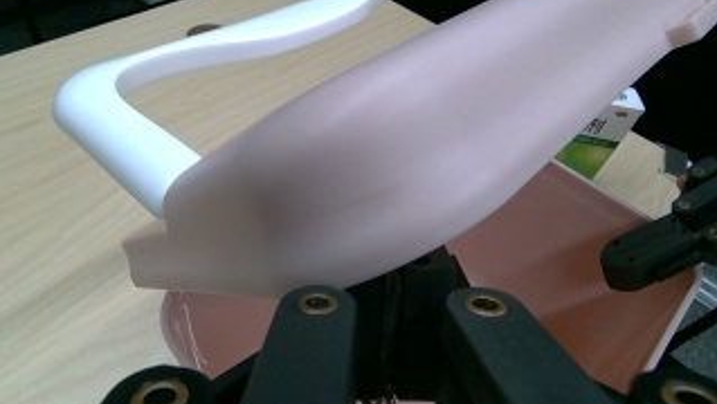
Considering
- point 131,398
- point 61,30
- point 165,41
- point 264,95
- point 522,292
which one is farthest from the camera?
point 61,30

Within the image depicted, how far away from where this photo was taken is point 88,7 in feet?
5.601

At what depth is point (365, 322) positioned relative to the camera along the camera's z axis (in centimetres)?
8.5

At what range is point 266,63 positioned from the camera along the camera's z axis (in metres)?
0.522

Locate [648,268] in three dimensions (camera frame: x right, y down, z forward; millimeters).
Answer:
(134, 31, 232)

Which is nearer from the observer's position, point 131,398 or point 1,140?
point 131,398

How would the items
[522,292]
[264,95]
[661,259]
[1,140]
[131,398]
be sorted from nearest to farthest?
[131,398] → [661,259] → [522,292] → [1,140] → [264,95]

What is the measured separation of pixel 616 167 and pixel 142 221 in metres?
0.442

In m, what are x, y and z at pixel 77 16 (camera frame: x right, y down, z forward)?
(-0.997, -0.658, 1.660)

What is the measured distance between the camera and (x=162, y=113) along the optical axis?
44.5cm

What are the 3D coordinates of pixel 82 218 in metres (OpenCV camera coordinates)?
(-0.208, 0.013, 0.352)

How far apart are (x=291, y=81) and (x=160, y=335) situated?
297 millimetres

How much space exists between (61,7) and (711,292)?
2.287 metres

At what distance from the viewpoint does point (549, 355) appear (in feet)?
0.209

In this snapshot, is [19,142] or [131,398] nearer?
[131,398]

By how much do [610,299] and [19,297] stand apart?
1.205ft

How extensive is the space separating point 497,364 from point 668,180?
517mm

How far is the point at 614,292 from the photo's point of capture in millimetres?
284

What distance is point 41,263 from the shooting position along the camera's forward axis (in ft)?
1.060

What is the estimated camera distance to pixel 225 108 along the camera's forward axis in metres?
0.461

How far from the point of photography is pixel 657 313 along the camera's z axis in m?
0.251

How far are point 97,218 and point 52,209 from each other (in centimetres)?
3.6

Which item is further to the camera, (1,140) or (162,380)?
(1,140)
